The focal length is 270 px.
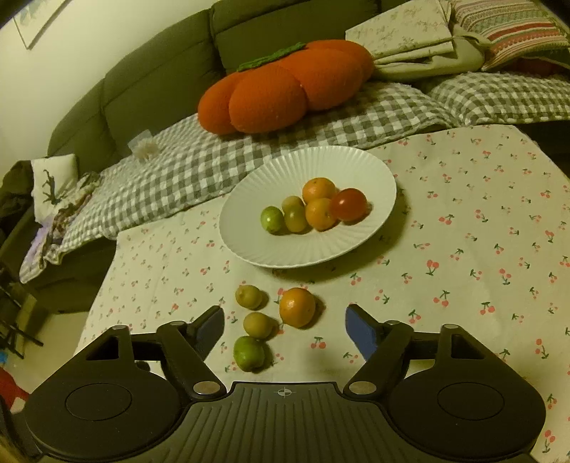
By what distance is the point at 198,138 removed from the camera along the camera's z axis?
0.519 m

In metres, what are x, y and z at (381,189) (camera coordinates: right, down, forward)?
(0.104, -0.062, 0.271)

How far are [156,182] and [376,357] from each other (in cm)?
51.1

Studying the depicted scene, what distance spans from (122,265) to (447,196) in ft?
1.735

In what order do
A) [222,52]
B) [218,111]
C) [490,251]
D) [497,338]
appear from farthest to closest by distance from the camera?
[222,52], [218,111], [490,251], [497,338]

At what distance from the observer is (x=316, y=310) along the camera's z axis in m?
0.237

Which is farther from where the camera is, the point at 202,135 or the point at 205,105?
the point at 202,135

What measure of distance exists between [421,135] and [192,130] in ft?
1.864

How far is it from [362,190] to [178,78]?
841mm

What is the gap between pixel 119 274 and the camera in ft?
1.366

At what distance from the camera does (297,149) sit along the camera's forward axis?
0.391 meters

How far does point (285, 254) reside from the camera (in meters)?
0.266

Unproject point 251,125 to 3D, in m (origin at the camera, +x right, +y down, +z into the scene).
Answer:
(-0.053, -0.187, 0.378)

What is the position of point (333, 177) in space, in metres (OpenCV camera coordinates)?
(0.062, -0.088, 0.333)

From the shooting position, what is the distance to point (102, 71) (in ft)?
2.736

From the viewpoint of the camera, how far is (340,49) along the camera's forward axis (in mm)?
357

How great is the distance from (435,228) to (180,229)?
0.380m

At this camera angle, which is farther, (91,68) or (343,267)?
(91,68)

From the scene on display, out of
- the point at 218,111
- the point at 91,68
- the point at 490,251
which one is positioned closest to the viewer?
the point at 490,251

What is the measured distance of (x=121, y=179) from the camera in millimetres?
696

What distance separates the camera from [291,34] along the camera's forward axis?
2.098 feet

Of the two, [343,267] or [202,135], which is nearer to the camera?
[343,267]

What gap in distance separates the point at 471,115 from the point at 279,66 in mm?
319
